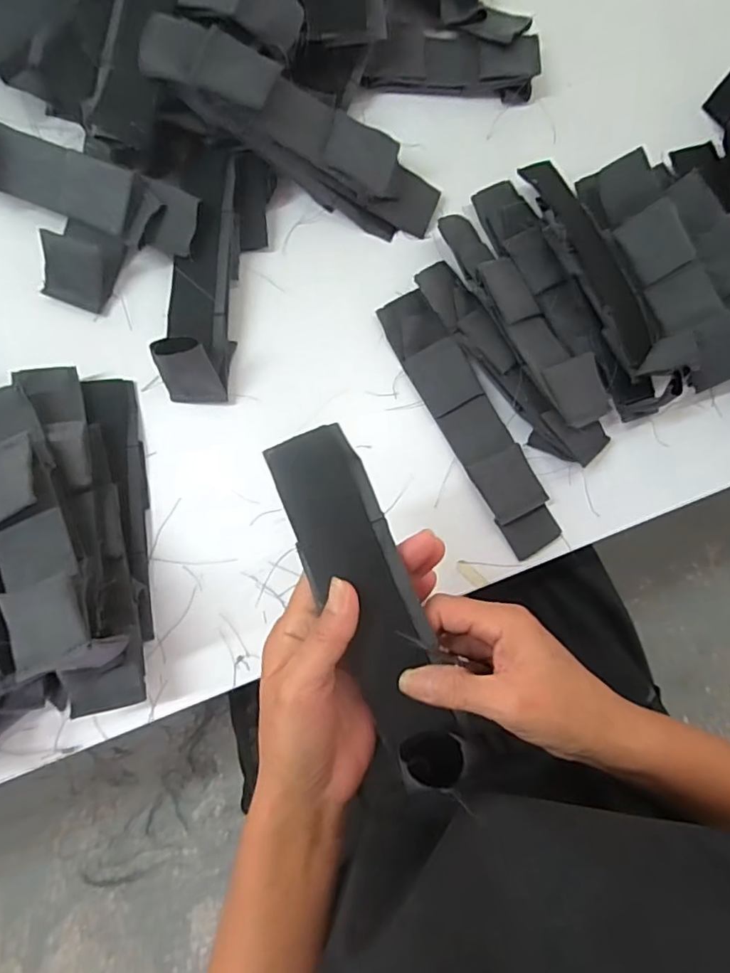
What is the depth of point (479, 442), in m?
0.428
